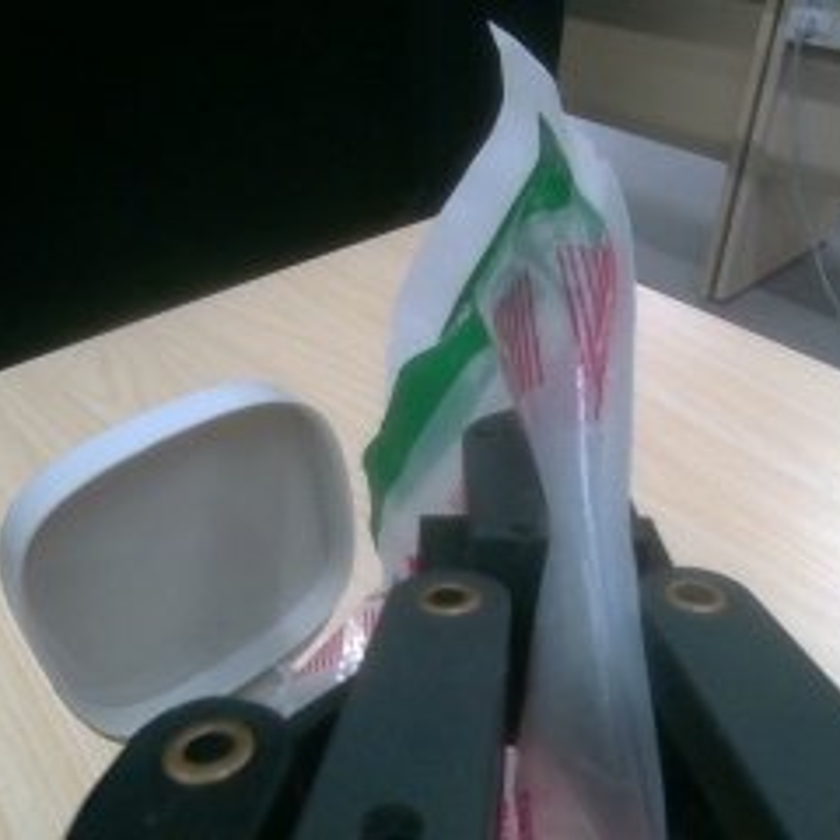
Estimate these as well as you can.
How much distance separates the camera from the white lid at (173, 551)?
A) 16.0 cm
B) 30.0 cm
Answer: A) 16.0 cm
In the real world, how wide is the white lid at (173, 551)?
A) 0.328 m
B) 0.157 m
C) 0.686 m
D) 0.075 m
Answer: D) 0.075 m
